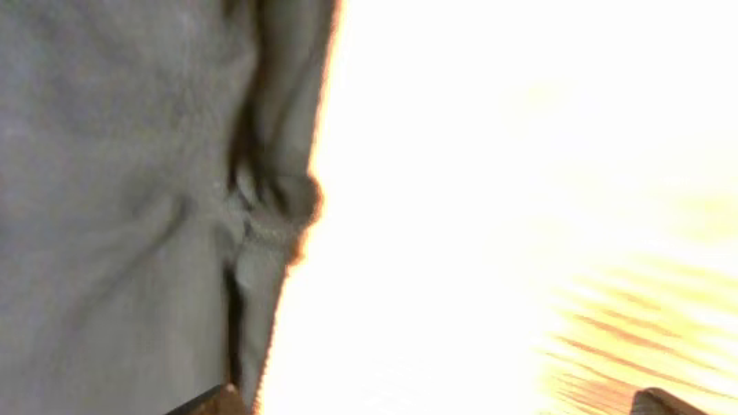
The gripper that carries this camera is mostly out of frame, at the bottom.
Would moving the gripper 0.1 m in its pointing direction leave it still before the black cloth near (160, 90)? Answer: no
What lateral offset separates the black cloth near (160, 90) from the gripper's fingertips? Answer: Roughly 8.4 cm left.
